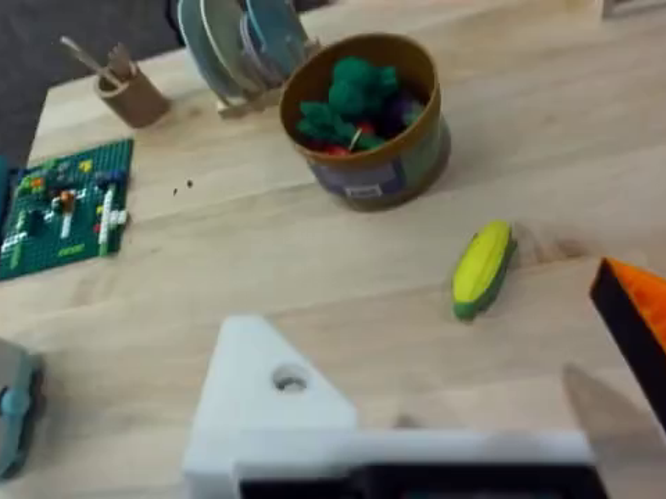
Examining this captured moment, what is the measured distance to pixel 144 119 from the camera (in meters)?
0.640

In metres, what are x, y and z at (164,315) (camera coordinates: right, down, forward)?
(-0.166, 0.065, 0.508)

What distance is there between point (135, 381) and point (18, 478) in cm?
13.8

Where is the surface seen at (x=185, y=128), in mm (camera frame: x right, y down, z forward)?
(-179, -147, 625)

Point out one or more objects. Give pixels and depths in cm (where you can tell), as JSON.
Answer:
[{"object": "small oblong yellow-green toy vegetable", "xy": [483, 264], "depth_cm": 39.3}, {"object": "small white angular plastic holder", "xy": [271, 395]}]

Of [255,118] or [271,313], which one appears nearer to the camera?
[271,313]

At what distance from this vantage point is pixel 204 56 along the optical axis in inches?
20.37

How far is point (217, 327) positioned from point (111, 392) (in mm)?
119

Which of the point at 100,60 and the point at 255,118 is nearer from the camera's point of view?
the point at 255,118

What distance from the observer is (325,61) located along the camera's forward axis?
1.532 feet

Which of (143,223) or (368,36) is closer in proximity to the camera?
(368,36)

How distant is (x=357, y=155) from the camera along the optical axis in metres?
0.392

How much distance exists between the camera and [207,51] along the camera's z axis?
51.8 cm

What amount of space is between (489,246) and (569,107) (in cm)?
17.6

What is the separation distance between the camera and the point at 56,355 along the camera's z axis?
0.531m

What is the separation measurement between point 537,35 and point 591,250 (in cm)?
25.3

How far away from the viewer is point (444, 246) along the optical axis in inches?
17.46

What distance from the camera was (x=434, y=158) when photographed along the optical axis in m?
0.449
